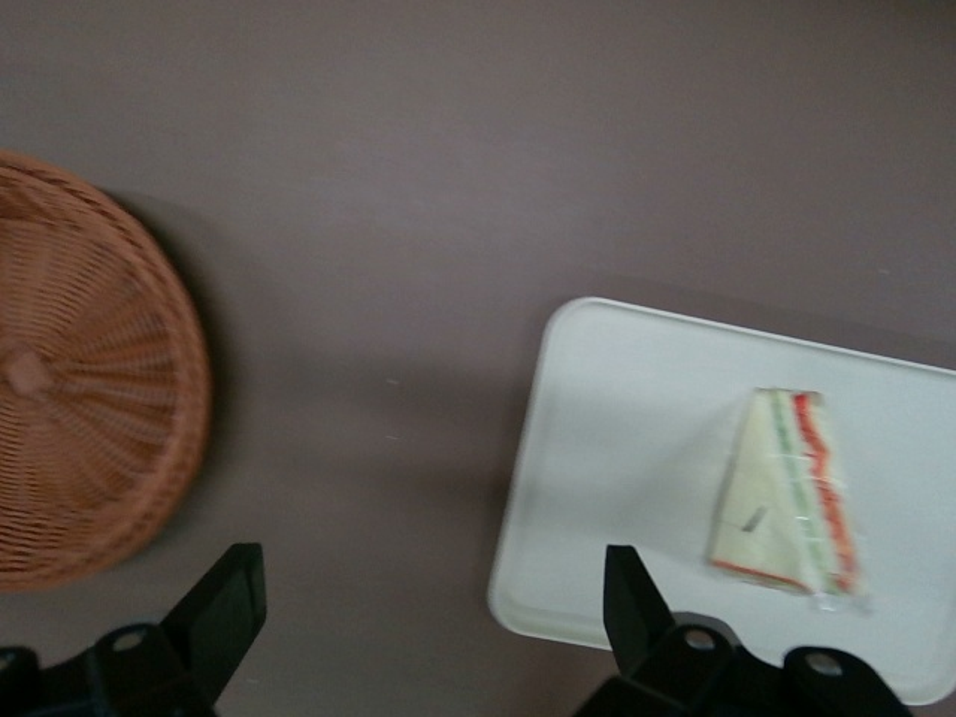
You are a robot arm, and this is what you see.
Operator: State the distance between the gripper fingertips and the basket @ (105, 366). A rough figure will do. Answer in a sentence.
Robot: The distance from the fingertips to the basket is 14 inches.
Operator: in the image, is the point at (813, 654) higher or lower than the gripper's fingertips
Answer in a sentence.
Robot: In the image, the point at (813, 654) appears lower than the gripper's fingertips.
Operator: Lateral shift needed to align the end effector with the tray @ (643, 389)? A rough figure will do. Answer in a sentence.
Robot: The left/right gap between the gripper fingers and the tray measures 5 inches right.
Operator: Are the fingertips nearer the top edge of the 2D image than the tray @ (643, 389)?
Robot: No.
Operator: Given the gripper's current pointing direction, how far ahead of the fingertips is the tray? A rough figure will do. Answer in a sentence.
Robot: Projected onto the approach axis, the distance from the fingertips to the tray comes to 11 inches.
